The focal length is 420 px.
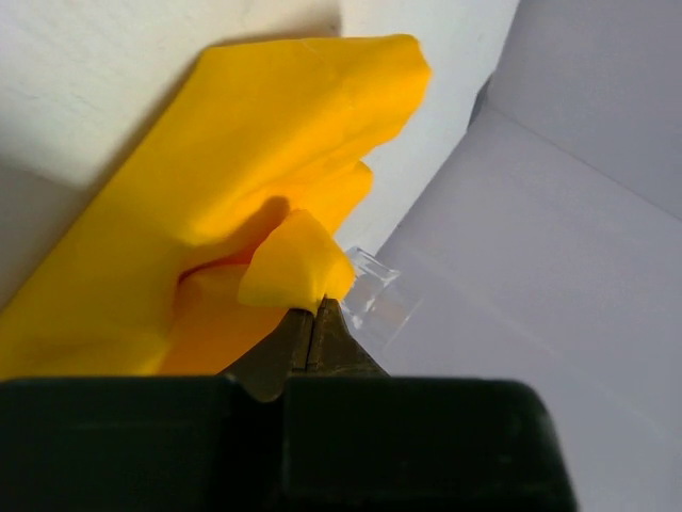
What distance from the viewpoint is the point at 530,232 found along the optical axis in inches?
23.86

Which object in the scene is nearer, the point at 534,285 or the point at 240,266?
the point at 240,266

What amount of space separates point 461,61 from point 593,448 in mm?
536

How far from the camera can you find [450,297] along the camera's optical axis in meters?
0.62

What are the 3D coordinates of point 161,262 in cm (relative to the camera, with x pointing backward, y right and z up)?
(-12.4, -5.1, -0.1)

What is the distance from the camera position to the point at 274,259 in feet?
0.48

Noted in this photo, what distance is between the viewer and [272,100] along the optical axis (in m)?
0.12

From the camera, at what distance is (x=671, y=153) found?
0.46 meters

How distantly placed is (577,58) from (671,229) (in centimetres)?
30.9

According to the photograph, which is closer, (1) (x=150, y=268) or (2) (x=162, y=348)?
(1) (x=150, y=268)

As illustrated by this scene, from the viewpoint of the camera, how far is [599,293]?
58.1cm

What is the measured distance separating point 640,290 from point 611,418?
0.18 metres

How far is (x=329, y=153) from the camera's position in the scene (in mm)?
146

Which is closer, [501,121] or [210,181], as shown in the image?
[210,181]

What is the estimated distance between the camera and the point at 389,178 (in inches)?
15.39

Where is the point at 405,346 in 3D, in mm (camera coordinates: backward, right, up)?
(-625, 108, -128)

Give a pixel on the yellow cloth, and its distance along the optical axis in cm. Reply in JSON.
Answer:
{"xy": [293, 267], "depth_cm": 14.4}

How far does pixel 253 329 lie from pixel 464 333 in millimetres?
522
